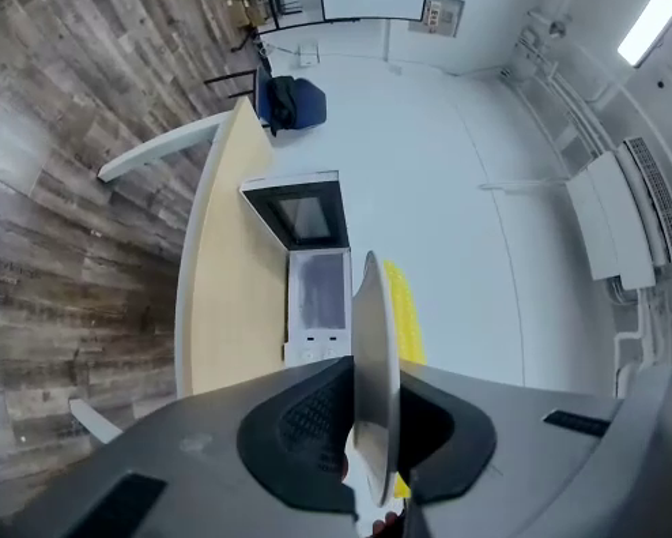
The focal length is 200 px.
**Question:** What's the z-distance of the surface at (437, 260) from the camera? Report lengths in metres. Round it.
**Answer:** 1.19 metres

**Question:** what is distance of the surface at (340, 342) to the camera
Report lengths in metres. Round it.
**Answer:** 0.62 metres

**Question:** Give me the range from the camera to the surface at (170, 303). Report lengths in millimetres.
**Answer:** 927 millimetres

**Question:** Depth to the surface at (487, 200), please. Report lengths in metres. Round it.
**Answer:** 1.22 metres

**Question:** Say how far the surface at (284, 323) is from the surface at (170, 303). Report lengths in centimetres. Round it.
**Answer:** 73 centimetres

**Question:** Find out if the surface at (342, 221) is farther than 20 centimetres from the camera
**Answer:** yes

